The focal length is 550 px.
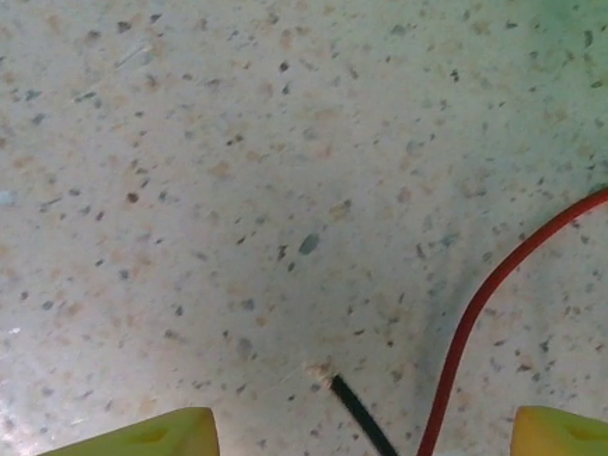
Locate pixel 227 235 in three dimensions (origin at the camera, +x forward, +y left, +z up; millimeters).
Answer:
(128, 17, -2)

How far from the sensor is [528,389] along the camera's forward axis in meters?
0.13

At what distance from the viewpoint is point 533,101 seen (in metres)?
0.13

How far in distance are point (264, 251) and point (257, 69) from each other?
4.2cm

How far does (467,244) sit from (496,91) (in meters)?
0.04

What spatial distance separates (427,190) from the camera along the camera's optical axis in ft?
0.42

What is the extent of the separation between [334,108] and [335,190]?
1.9 cm

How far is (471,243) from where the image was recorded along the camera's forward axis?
5.12 inches

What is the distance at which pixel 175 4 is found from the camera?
0.13m

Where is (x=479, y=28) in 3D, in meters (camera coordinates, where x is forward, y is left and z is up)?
(0.129, -0.043, 0.048)

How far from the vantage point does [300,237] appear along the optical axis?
0.13m

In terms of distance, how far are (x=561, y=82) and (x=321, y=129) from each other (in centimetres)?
6.1

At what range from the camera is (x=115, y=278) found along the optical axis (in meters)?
0.13

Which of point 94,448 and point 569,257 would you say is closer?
point 94,448

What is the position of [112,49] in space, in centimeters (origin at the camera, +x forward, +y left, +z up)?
(12.7, 4.2, 4.0)

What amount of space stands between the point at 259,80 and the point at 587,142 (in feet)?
0.27

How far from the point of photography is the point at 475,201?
13.0cm

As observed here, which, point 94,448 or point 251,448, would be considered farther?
point 251,448

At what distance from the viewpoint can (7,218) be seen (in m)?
0.13

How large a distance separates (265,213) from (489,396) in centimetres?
7.0
